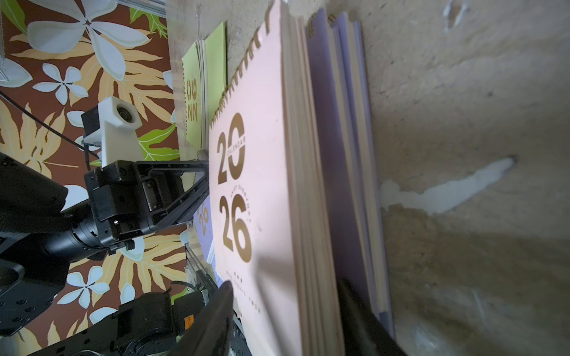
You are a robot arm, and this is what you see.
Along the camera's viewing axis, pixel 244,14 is 7.9 inches out.
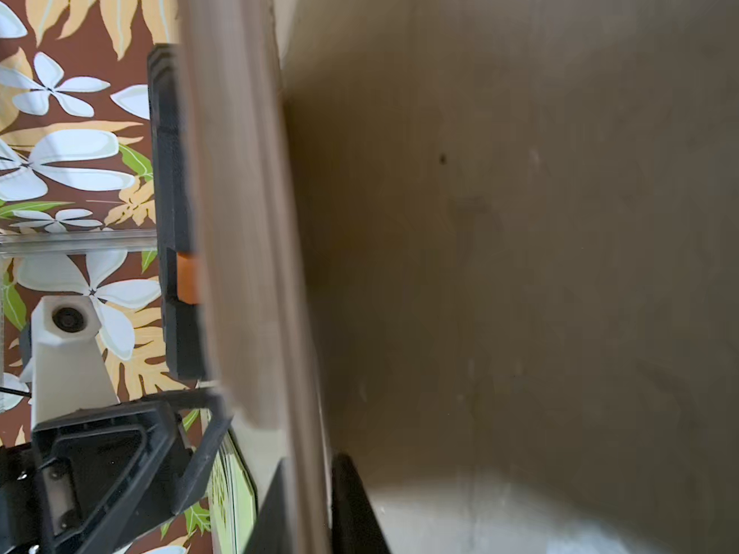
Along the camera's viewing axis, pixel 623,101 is 2.9 inches out.
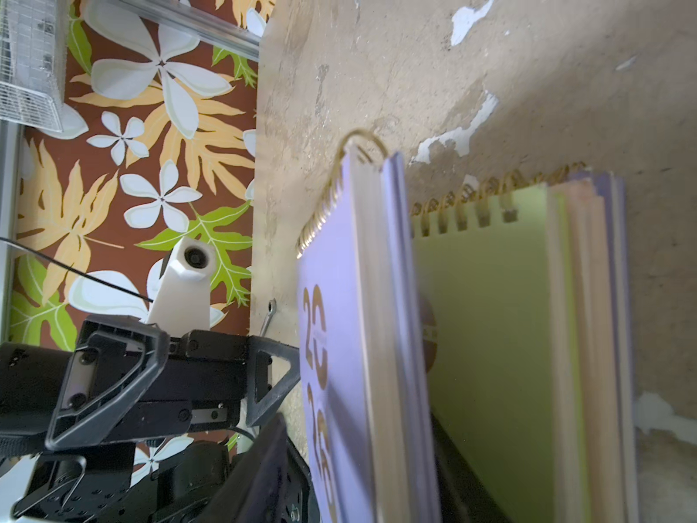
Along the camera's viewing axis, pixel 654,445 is 4.2 inches out.
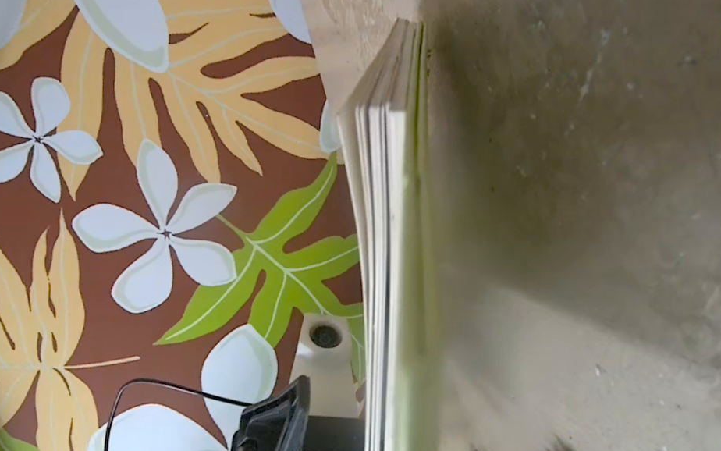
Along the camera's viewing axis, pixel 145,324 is 20.7 inches out.
